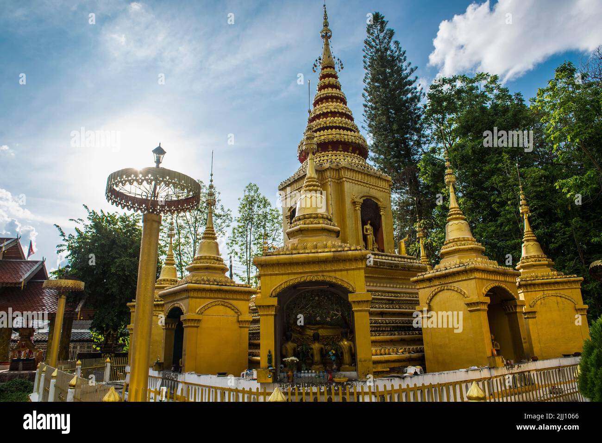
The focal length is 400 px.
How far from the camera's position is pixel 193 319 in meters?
12.1

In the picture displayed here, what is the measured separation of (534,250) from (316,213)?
9765 millimetres

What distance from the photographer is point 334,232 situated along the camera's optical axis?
11.2 m

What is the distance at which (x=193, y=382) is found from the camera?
9.91 meters

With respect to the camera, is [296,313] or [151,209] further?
[296,313]

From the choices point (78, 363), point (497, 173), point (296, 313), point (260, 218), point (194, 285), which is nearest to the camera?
point (296, 313)

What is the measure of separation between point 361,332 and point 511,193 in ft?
55.0

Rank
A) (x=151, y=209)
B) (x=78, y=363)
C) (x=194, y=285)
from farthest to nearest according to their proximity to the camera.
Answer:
(x=78, y=363)
(x=194, y=285)
(x=151, y=209)

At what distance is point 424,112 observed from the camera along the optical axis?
105 ft

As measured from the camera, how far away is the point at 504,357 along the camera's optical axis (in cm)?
1191

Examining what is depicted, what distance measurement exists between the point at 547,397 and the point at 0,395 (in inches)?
822

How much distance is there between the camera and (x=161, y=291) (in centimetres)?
1388

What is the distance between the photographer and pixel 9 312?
2517cm

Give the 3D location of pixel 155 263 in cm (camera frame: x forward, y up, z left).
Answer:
(733, -77, 263)

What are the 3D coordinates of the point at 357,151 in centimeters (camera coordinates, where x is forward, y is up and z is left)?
(1839, 317, -258)

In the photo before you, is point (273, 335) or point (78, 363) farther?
point (78, 363)

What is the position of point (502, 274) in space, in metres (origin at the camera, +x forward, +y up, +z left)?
(11.29, -1.47, -5.63)

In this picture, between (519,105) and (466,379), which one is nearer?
(466,379)

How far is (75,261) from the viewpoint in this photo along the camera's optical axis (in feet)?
86.3

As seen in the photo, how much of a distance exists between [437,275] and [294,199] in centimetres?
807

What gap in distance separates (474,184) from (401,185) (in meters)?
8.27

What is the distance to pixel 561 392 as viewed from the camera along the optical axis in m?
9.51

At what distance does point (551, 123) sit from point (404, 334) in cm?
1355
